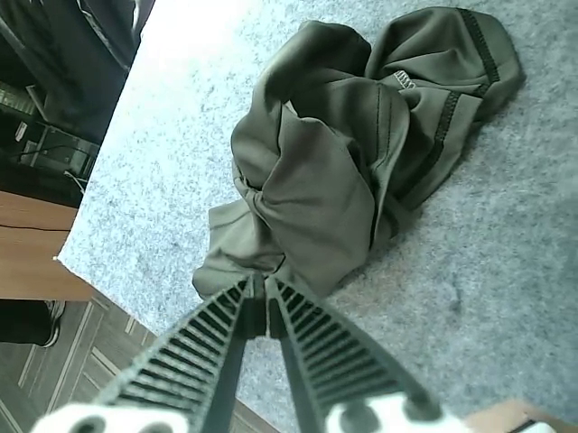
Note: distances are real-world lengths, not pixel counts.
Measured point to point, the point at 39,170 and the point at 271,45 are 1.31 metres apart.
Straight-line distance, the point at 479,156 to the point at 160,103: 0.31 metres.
The camera sees the point at 375,92 at a depth of 0.24 metres.
